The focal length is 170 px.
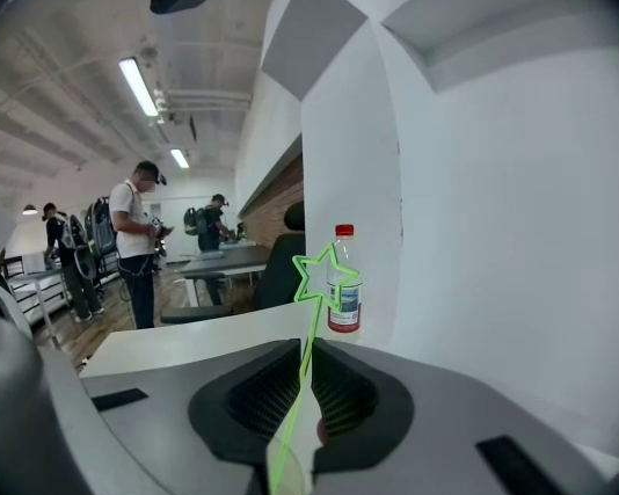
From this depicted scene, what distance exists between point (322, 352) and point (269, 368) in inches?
1.18

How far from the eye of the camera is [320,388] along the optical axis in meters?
0.082

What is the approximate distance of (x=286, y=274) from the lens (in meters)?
0.783

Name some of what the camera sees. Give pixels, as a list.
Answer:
- plastic water bottle (343, 284)
- green star stick (317, 277)

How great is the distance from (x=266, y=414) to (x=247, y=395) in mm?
26

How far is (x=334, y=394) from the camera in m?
0.072

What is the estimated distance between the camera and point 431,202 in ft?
0.808

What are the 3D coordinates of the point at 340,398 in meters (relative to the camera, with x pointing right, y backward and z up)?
(0.015, -0.068, -0.072)

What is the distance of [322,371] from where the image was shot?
0.084 metres

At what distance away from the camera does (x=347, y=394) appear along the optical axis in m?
0.064

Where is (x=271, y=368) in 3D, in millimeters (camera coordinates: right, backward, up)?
(-17, -69, -54)

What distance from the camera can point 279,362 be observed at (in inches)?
2.93

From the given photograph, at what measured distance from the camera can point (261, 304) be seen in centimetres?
87.2
